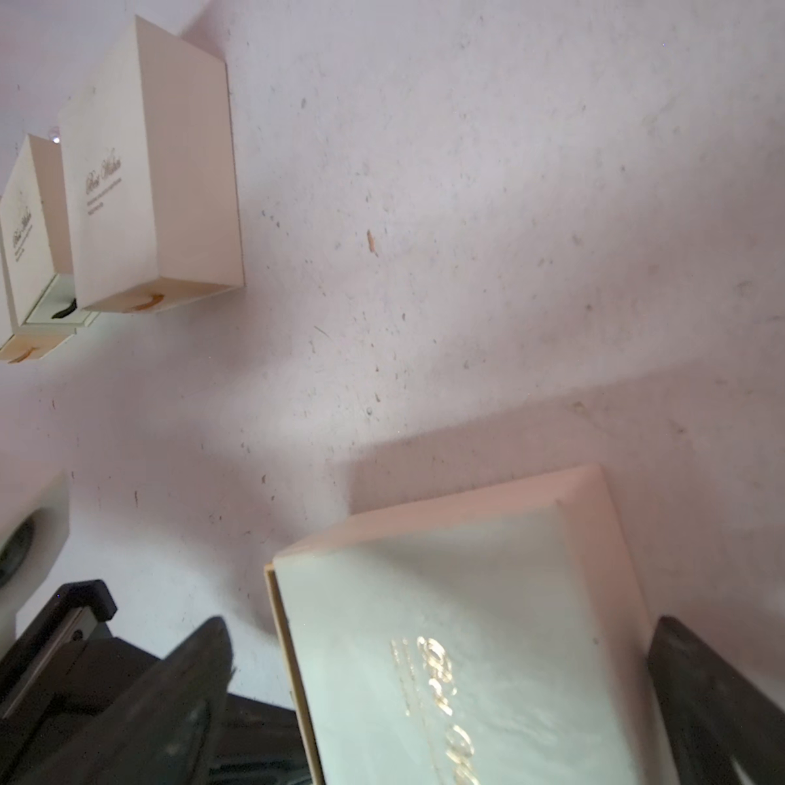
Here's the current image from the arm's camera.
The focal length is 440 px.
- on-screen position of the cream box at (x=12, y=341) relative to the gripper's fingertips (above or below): Above
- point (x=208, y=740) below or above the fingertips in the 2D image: Below
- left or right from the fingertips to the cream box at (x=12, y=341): Left
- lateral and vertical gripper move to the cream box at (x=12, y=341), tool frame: Left: 12 inches and down: 1 inch
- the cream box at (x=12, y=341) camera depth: 13 inches
